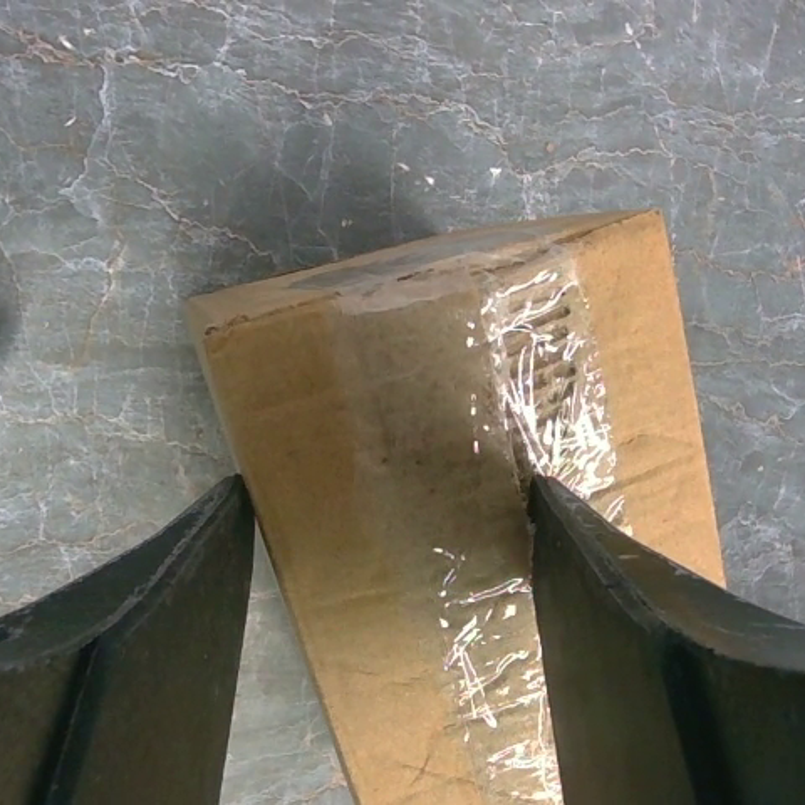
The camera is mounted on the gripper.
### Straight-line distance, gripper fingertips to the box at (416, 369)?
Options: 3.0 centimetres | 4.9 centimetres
3.0 centimetres

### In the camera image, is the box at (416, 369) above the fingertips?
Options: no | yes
yes

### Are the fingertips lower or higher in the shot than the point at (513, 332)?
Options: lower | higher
lower

